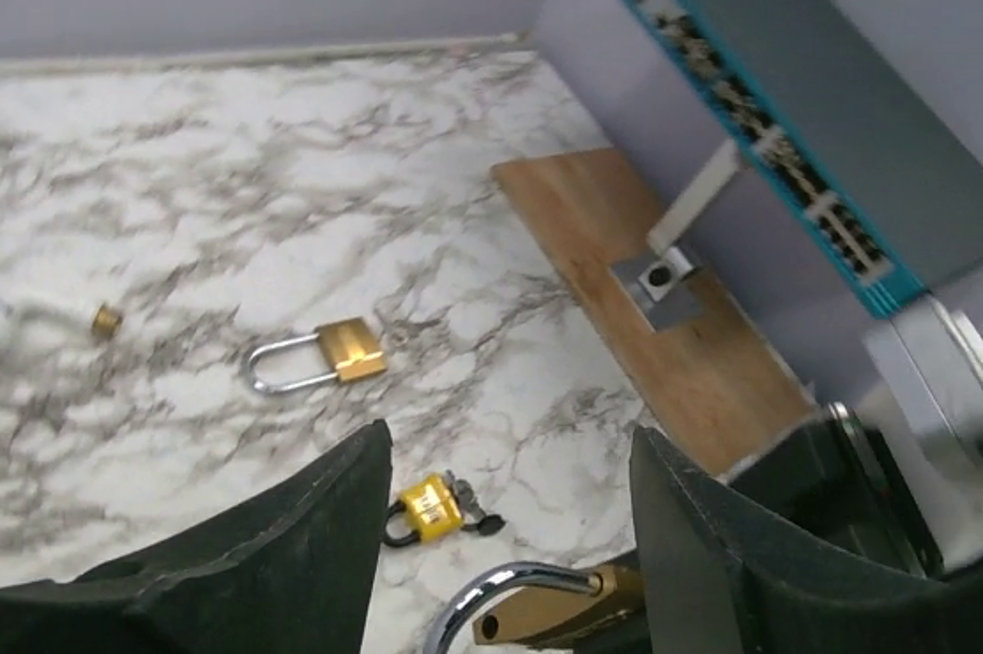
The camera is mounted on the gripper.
Lengthwise, the brass padlock located at (349, 347) comes in at around 114 mm.
The distance of the brass padlock located at (349, 347) from the yellow padlock located at (432, 511) is about 164 mm.
